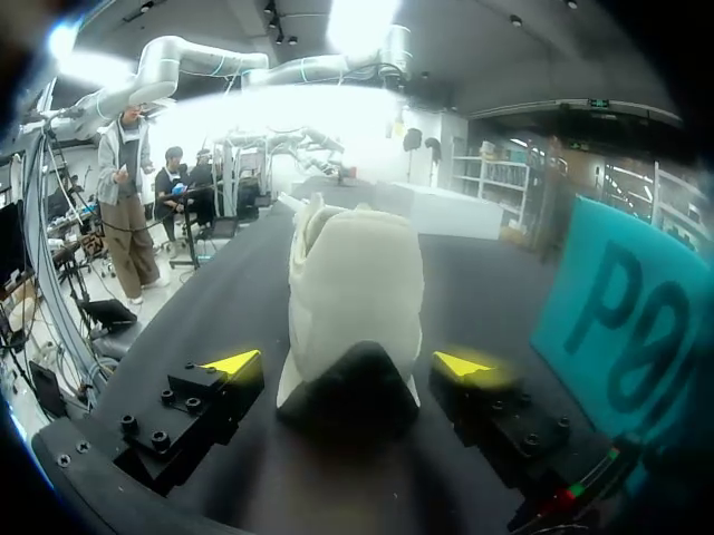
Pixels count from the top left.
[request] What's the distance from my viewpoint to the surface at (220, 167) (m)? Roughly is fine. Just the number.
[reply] 1.8
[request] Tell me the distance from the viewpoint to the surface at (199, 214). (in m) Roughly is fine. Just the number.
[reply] 2.3
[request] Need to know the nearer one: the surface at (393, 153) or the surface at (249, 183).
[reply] surface at (249, 183)
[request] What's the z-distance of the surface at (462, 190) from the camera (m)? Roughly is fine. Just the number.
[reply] 4.6
